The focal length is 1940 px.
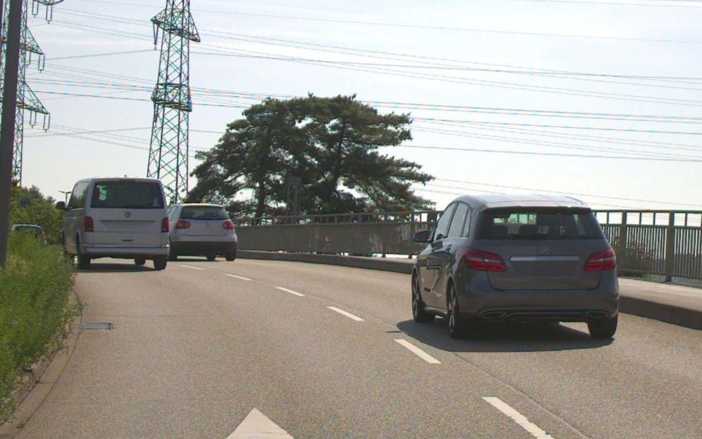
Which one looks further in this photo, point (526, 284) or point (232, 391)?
point (526, 284)

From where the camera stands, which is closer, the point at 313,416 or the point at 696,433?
the point at 696,433

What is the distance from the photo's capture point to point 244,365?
57.3ft

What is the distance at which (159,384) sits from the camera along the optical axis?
15.7 m

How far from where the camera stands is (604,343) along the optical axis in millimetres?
20271

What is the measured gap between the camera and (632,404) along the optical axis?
1436 centimetres

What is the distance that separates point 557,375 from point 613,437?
167 inches

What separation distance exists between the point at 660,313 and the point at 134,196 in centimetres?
1767

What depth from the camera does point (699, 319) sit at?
22.4 m

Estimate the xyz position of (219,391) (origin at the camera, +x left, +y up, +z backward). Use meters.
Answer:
(1.02, -1.33, -15.14)

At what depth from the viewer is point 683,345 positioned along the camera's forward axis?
64.9ft

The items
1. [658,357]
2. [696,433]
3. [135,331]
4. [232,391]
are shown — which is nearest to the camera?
[696,433]

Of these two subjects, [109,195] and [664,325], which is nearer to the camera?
[664,325]

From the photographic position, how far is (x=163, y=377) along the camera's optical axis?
16.2 meters

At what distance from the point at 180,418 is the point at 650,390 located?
13.6 ft

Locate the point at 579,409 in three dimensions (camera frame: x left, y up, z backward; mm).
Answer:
(-1642, -1348, -13884)

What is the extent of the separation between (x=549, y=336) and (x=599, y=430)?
811 centimetres

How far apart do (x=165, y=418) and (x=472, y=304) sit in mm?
7413

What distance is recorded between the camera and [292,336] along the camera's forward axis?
2076cm

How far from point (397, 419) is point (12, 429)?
260 centimetres

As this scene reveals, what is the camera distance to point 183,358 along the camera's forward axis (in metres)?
18.1

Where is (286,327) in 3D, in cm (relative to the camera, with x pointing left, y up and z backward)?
(74, -123, -2225)

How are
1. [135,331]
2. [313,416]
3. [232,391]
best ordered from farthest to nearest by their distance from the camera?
[135,331] > [232,391] > [313,416]
